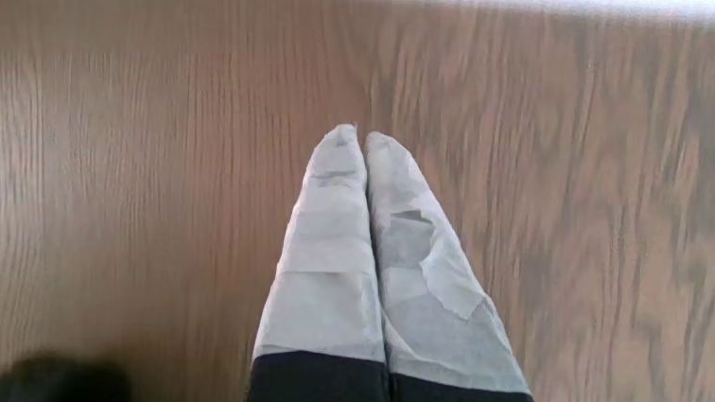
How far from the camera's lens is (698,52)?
1.109 feet

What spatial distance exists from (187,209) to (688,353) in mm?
334

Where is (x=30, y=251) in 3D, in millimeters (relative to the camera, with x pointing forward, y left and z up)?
(480, 269, -41)

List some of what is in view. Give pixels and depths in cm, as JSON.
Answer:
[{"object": "floor", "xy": [688, 219], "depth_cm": 36.1}]

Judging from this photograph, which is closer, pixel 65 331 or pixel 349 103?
pixel 349 103

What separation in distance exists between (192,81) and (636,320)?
32.0cm

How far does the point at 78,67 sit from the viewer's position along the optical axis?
42.8 cm

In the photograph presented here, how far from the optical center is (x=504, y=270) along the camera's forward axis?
1.288 ft

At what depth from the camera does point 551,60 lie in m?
0.356

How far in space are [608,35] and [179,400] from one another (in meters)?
0.398

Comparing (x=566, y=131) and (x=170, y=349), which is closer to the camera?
(x=566, y=131)

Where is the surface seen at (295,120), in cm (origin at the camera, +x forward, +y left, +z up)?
(40.0, 4.2, 5.3)

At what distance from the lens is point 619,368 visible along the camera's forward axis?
0.391 meters

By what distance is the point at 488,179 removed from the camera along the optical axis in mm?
381

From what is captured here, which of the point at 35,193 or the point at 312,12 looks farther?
the point at 35,193

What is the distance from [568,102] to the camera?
1.179ft

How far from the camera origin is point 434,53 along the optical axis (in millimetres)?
369

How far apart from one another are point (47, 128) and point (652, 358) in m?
0.445
